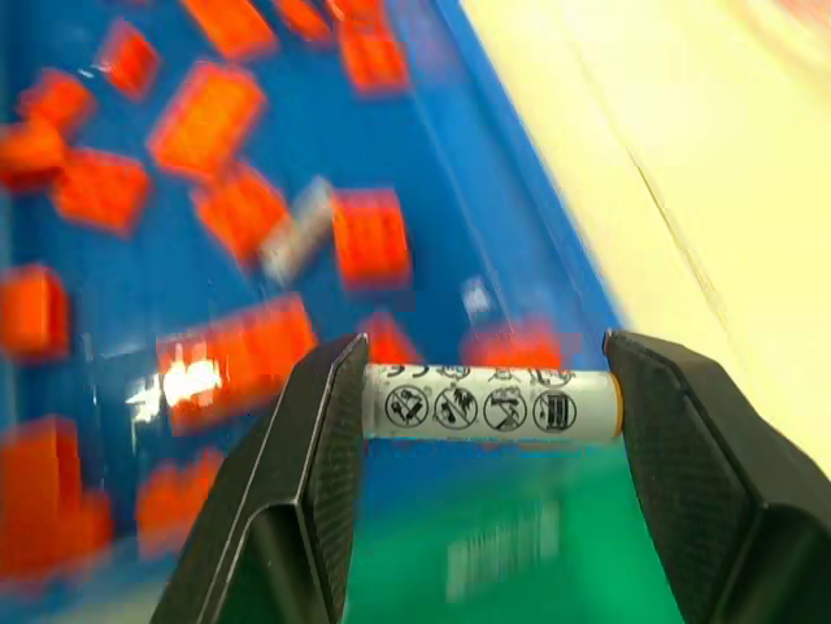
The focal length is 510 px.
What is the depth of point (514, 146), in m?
0.245
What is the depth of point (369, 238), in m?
0.211
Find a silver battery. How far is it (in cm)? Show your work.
Location: (410, 402)
Edge pixels: (363, 400), (620, 407)
Apparent size = √((620 − 363)² + (407 − 400)²) = 257 px
True size ≈ 4.7 cm
Distance = focal length × true size / apparent size = 510 × 4.7 / 257 = 9.3 cm
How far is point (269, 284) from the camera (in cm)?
21.0
